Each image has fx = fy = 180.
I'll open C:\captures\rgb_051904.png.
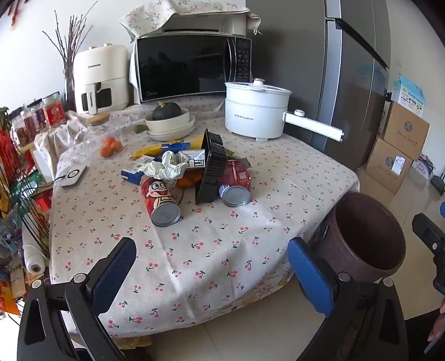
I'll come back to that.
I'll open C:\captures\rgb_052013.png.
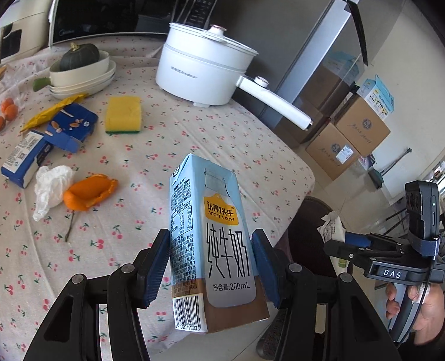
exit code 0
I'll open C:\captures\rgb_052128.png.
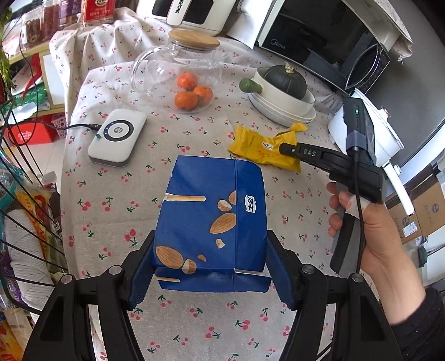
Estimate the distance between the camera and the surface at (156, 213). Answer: 185 millimetres.
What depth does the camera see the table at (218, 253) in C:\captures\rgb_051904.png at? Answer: 245 millimetres.
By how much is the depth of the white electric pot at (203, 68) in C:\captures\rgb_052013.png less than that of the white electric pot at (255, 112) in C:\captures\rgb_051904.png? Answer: 199 millimetres.
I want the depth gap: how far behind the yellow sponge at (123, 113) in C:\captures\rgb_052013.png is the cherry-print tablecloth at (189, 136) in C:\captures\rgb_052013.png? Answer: 72 millimetres.
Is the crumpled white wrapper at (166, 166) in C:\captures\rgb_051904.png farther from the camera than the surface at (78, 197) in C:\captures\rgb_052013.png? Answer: Yep.
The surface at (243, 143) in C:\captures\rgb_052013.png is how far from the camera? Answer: 380 millimetres.
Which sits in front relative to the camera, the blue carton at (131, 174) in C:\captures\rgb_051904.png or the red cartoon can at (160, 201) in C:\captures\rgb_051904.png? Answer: The red cartoon can.
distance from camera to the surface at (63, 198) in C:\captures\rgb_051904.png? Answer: 314 millimetres.
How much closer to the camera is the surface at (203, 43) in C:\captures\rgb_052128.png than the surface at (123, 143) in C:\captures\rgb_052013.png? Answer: 44 millimetres.
